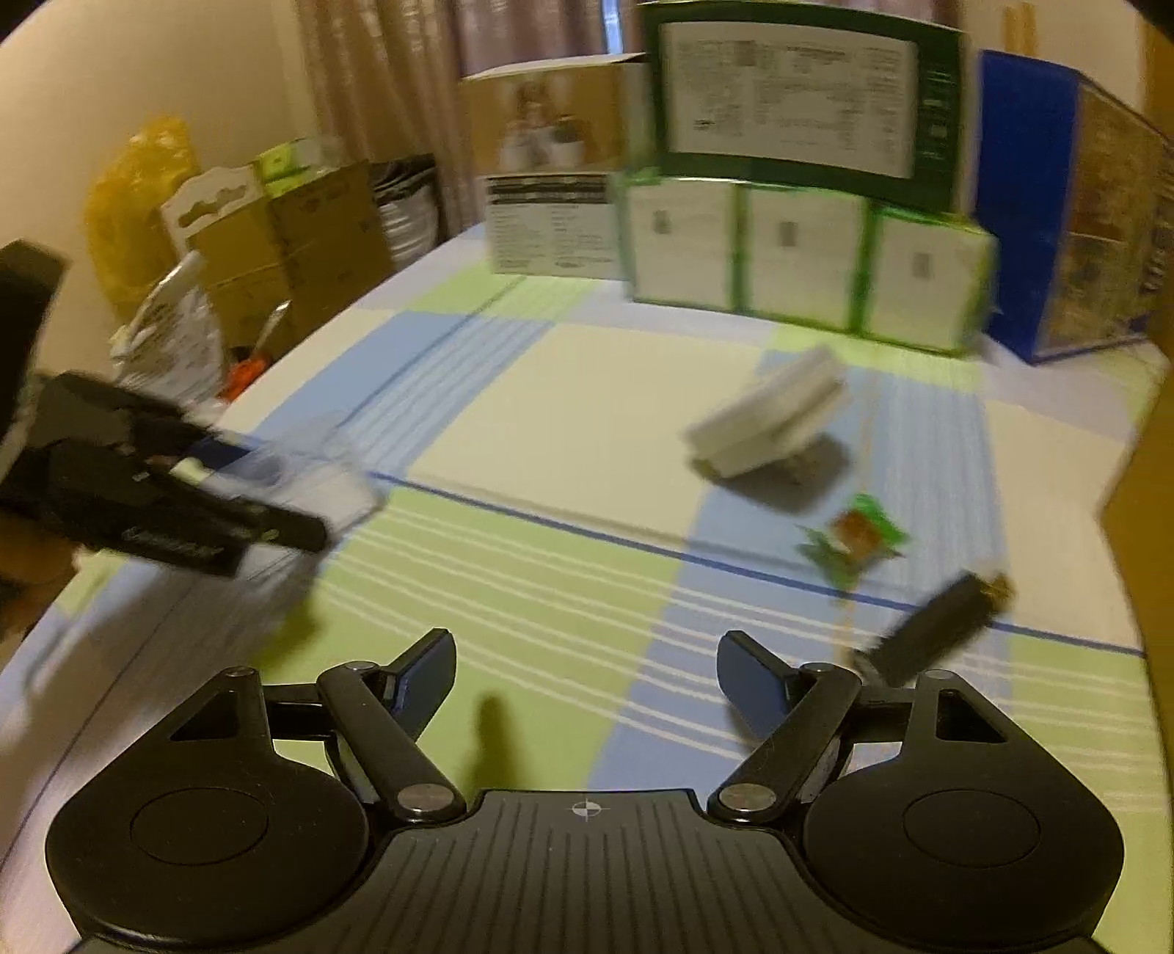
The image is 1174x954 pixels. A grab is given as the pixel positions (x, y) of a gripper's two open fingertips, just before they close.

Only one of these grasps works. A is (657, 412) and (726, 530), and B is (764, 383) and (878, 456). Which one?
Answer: B

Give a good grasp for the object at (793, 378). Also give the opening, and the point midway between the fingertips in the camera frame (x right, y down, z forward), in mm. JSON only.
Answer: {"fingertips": [[682, 432], [856, 418]], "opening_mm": 81, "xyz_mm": [80, -36, 224]}

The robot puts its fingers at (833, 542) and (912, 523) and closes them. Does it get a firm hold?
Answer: No

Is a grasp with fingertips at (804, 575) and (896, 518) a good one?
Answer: Yes

